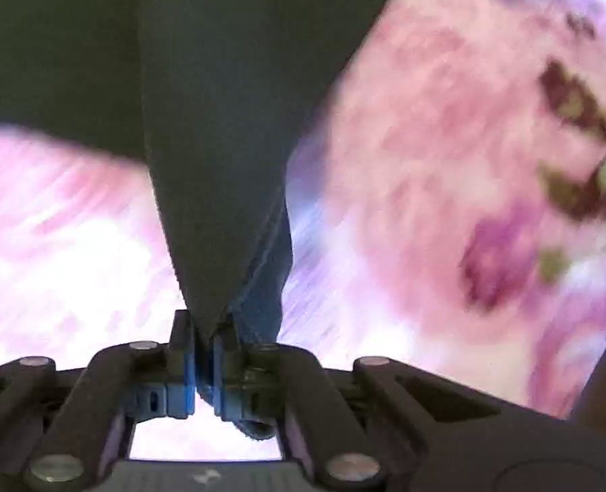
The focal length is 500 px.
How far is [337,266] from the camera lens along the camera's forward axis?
240 mm

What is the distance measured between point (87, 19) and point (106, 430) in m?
0.274

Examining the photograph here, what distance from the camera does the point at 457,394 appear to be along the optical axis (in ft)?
0.289

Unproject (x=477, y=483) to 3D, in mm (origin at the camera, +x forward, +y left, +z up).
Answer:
(61, -25, -32)

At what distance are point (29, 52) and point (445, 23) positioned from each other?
25.4cm

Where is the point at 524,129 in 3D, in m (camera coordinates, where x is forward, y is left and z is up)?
(0.257, -0.125, 0.061)

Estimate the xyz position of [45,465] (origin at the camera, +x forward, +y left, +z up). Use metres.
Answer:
(0.059, 0.034, -0.031)

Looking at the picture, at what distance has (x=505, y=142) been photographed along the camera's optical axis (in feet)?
0.835

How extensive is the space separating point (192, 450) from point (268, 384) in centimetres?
14.5

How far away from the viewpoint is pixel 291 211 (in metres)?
0.246

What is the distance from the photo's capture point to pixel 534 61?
10.48 inches

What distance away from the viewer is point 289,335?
0.766 feet

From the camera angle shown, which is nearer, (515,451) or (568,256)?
(515,451)

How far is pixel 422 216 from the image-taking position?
0.806ft

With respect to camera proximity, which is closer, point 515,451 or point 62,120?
point 515,451

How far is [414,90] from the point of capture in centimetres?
26.1

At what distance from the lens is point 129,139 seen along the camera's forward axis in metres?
0.256

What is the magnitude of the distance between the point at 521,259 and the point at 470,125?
0.075m

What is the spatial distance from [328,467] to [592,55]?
1.022 feet

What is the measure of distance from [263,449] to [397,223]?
12.6 cm
